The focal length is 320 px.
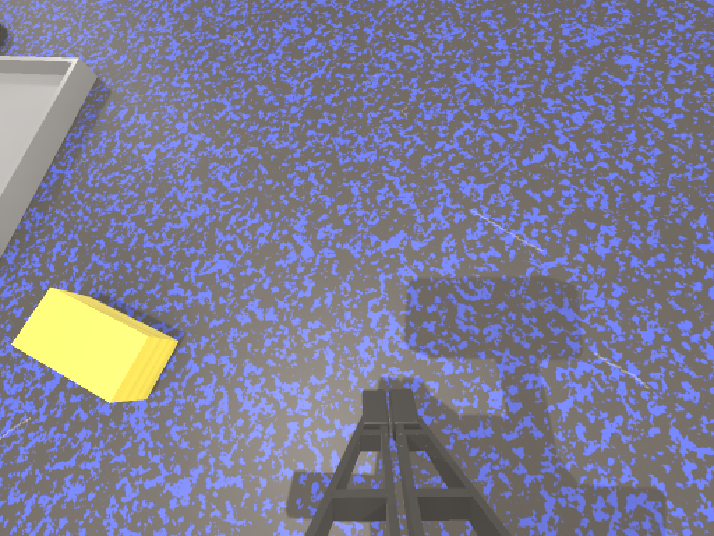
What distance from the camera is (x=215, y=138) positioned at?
0.613 ft

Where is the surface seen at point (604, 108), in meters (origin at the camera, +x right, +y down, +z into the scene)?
(0.123, -0.079, 0.161)

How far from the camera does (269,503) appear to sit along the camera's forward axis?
12.6 cm

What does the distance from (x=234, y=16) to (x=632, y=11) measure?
239 millimetres

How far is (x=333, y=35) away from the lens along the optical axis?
201 millimetres

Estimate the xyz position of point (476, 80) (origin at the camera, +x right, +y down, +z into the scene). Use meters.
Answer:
(0.065, -0.102, 0.176)

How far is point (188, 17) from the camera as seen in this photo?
0.22 m

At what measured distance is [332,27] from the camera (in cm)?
20.3

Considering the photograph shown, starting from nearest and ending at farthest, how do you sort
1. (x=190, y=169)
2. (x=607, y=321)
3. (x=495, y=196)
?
(x=607, y=321), (x=495, y=196), (x=190, y=169)

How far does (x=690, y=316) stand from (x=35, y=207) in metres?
0.33

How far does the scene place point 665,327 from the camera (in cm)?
12.7

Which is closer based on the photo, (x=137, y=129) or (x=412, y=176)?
(x=412, y=176)

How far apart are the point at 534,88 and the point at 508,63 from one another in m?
0.02

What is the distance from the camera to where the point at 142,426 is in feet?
0.46

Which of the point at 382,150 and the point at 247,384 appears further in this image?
the point at 382,150

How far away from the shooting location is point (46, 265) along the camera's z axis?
0.17m

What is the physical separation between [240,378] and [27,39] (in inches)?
12.14
